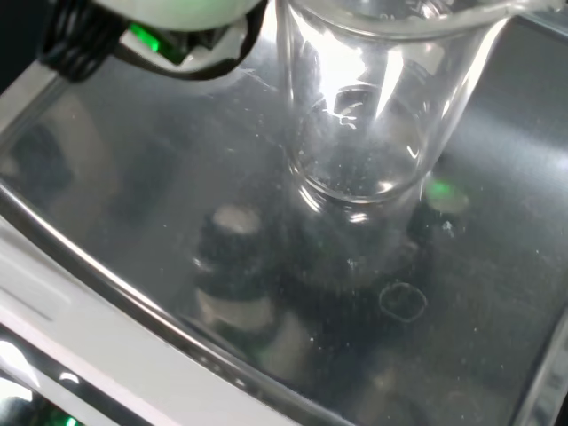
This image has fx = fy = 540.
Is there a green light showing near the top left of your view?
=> Yes, there is.
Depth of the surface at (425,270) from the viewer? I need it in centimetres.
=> Around 15.9 cm
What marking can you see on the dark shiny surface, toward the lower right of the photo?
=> There is a faint, pale ring-shaped mark on the surface.
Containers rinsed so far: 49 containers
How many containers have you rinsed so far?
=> I have rinsed 49 containers so far.
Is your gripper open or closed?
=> Can't tell; the fingers aren't clearly visible.
